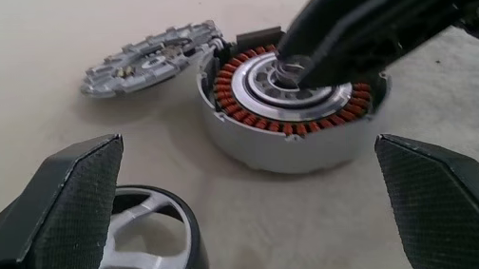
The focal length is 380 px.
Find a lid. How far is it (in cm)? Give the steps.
Pixel: (146, 63)
Endpoints: (80, 89), (220, 32)
Size in the image = sqrt((220 - 80)^2 + (89 - 32)^2) = 151 px
Real size: about 8.6 cm
Distance = focal length * real size / size in the image = 380 * 8.6 / 151 = 21.6 cm
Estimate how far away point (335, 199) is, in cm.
15.9
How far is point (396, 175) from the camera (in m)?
0.09
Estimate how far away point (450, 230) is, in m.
0.07
